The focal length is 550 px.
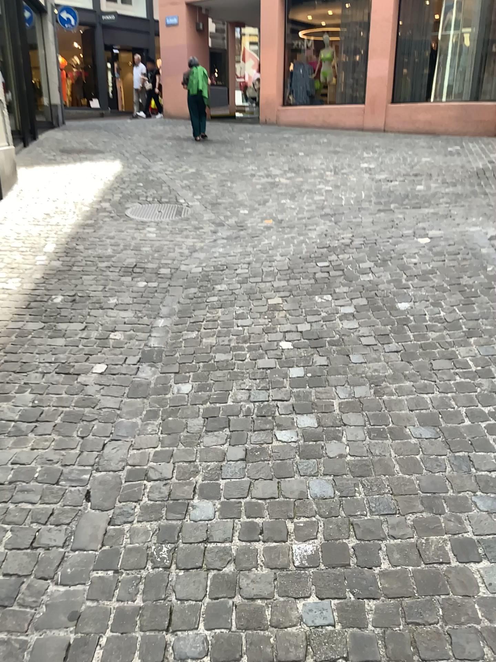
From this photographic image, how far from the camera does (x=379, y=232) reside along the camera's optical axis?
4609 millimetres

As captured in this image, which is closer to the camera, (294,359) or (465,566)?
(465,566)

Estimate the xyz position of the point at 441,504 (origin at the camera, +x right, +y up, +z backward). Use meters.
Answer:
(0.69, -0.64, -1.94)

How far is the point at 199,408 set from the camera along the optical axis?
8.48 ft

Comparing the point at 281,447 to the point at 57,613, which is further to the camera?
the point at 281,447

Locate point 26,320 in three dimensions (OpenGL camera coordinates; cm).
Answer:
(-140, 2, -348)

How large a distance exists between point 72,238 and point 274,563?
12.9ft

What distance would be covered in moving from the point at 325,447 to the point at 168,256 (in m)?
2.68

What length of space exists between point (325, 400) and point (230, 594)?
109 cm

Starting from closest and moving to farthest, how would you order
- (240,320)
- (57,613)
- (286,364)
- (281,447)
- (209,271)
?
(57,613), (281,447), (286,364), (240,320), (209,271)

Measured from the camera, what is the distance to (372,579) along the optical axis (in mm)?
1690

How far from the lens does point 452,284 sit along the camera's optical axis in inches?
143

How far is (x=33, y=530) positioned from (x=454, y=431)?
168cm

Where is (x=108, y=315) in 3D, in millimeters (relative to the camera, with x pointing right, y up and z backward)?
(-892, 53, -3543)

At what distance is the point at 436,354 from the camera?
2.87 metres

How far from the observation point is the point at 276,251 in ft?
14.6

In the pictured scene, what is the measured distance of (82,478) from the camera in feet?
7.12

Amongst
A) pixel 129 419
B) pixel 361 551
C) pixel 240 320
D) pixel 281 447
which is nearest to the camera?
pixel 361 551

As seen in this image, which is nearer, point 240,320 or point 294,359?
point 294,359

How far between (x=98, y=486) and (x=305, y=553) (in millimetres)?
846

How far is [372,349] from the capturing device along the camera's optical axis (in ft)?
9.75

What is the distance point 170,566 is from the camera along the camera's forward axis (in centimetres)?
177

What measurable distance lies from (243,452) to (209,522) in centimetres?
39
